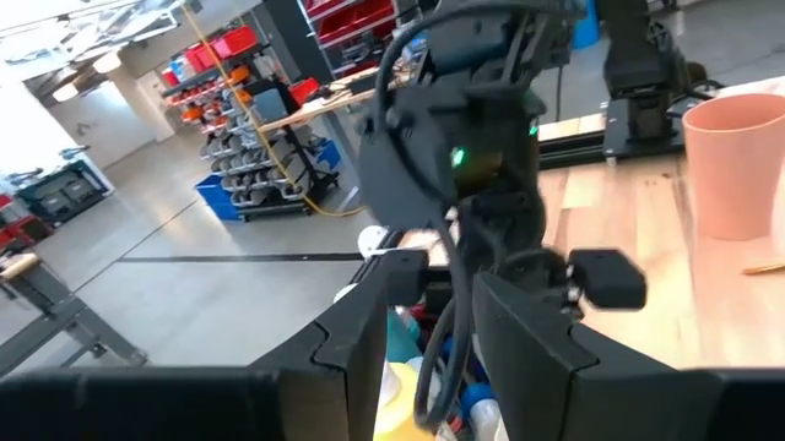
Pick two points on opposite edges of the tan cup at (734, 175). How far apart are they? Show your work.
True span ≈ 14.0 cm
Endpoints: (734, 96), (734, 239)
Span in the image = 239 - 96 = 143 px
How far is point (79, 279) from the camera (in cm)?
386.0
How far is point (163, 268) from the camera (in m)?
3.42
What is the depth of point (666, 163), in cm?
54.0
